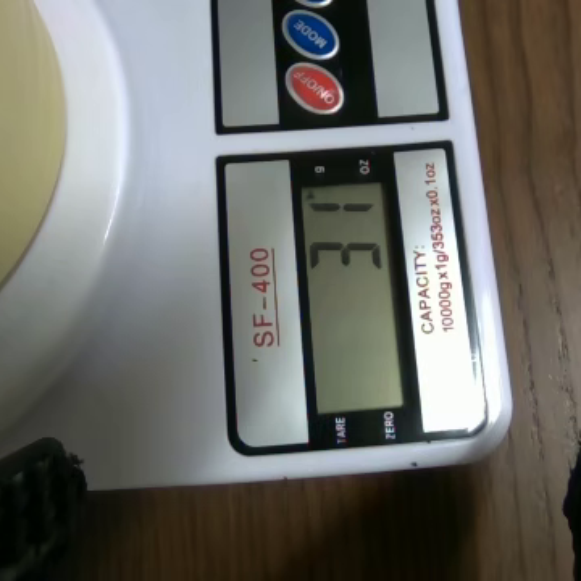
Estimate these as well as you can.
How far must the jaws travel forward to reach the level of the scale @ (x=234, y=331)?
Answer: Around 2.9 cm.
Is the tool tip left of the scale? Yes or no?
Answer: No.
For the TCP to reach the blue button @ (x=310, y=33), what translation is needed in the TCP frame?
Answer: Left: 0.4 cm, up: 7.3 cm, forward: 7.4 cm.
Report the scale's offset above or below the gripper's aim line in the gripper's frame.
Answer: Up: 1.3 cm.
